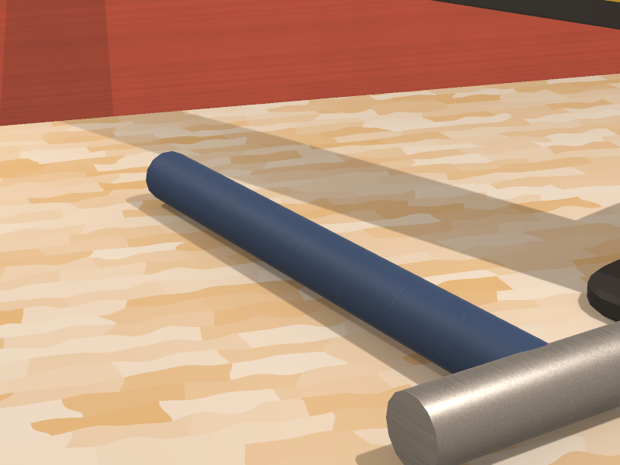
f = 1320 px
<question>The spot at <167, 170> and the spot at <498, 26>: how much farther off is the second one?</question>
<answer>286 millimetres</answer>
<question>Check which of the spot at <218, 208> and the spot at <473, 362> is farther from the camera.</question>
<answer>the spot at <218, 208></answer>
<question>The spot at <317, 274> closer than the spot at <477, 436>?</question>
<answer>no</answer>
<question>How distant is the spot at <152, 7> from the spot at <218, 208>?</question>
<answer>306 millimetres</answer>
<question>Is the spot at <152, 7> less than 1600 millimetres from the camera?</question>
<answer>yes</answer>
<question>Can you measure the spot at <317, 274> to the spot at <167, 170>?</question>
<answer>139 millimetres</answer>
<question>What's the as-the-crow-flies distance from the spot at <498, 26> to the spot at <473, 362>?</question>
<answer>515 millimetres</answer>
